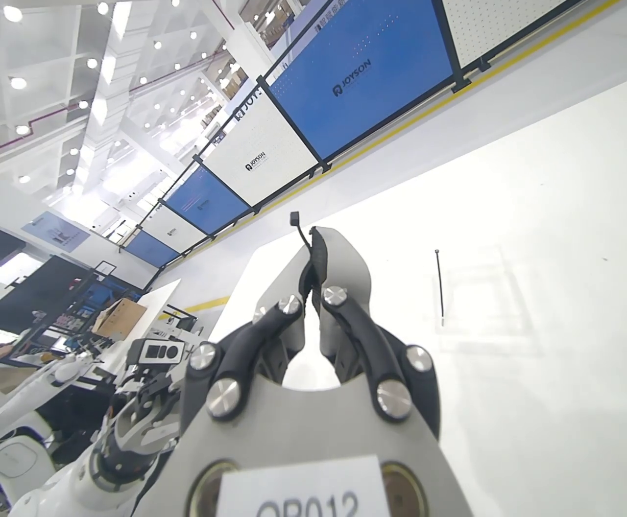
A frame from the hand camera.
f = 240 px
Pixel x=281, y=114 appears at a camera distance of 2.23 m.
The distance from the camera to pixel x=357, y=40 is 1.73 m.
The camera depth at pixel x=218, y=176 is 2.89 m.
The depth of pixel x=503, y=43 is 1.60 m.
The Euclidean distance from pixel x=357, y=40 to pixel x=184, y=155 measures 5.67 m.
The direct distance between pixel x=503, y=43 and pixel x=360, y=50 works out to 1.03 m.
As far as I can tell, pixel x=138, y=336 is 1.28 m from the camera.
